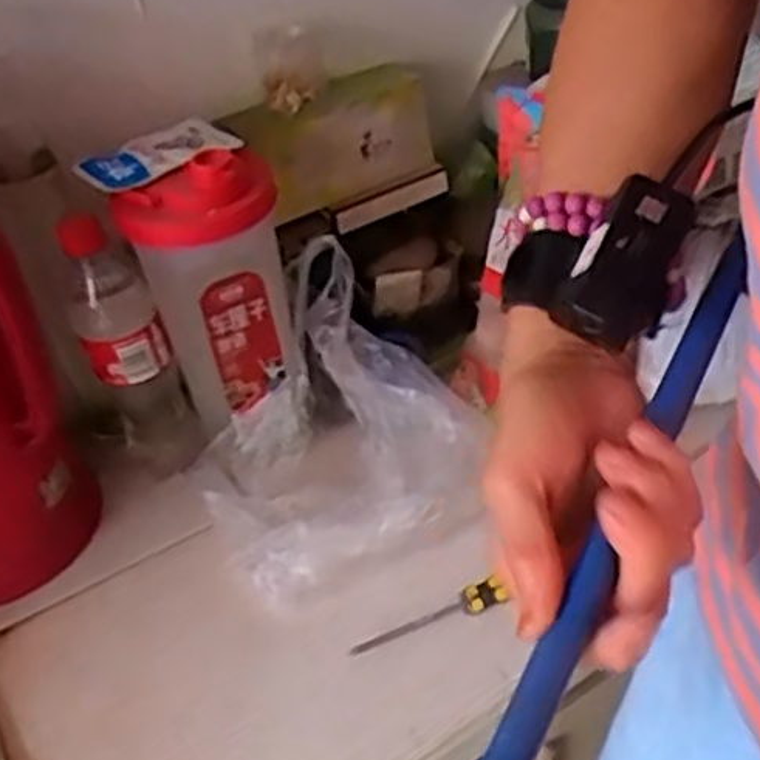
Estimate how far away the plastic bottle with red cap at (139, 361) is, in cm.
77.8
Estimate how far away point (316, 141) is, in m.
0.829
